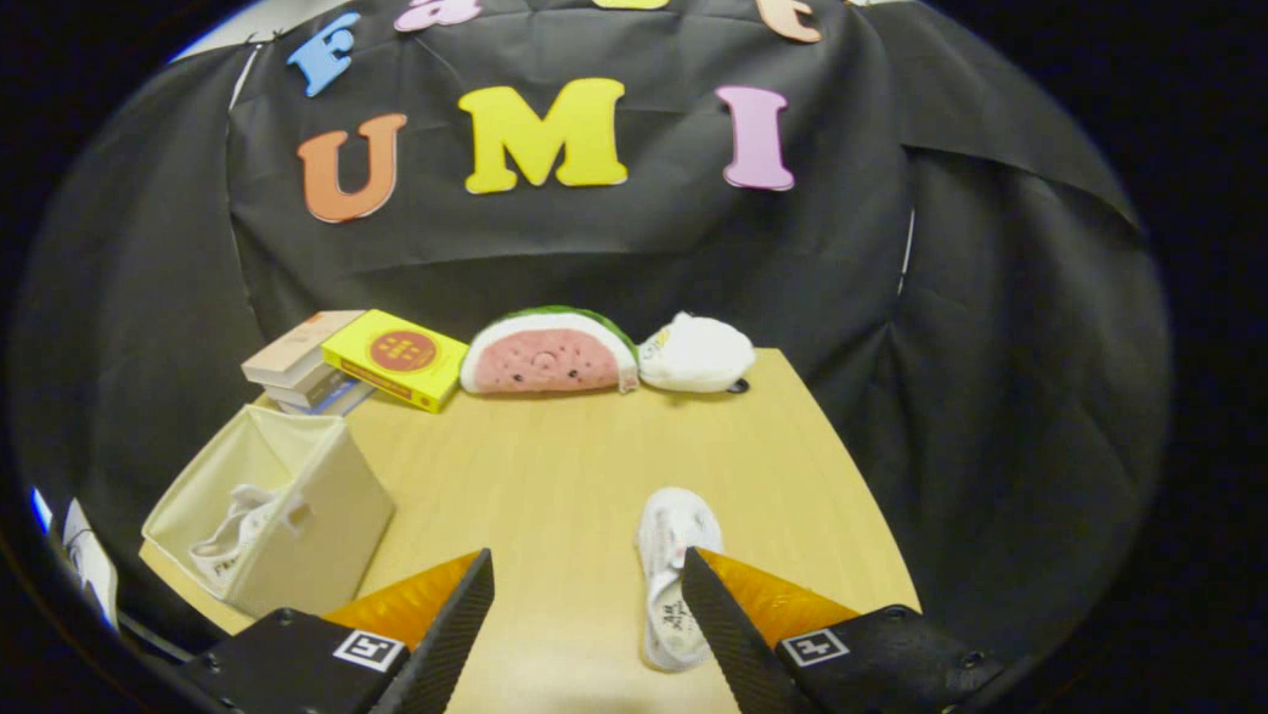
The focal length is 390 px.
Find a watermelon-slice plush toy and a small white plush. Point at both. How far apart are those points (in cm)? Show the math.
Watermelon-slice plush toy: at (556, 348), depth ≈ 61.0 cm
Small white plush: at (697, 354), depth ≈ 59.8 cm
Difference across the image ≈ 22.0 cm
Depth difference = 61.0 - 59.8 = 1.2 cm
Distance = √(difference across the image² + depth difference²) = √(22.0² + 1.2²) = 22.0 cm
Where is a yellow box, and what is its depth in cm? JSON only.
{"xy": [388, 350], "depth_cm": 63.9}
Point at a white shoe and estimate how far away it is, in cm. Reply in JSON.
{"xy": [680, 527], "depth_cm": 33.9}
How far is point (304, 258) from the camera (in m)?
0.784
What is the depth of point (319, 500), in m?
0.290
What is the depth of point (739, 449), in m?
0.523
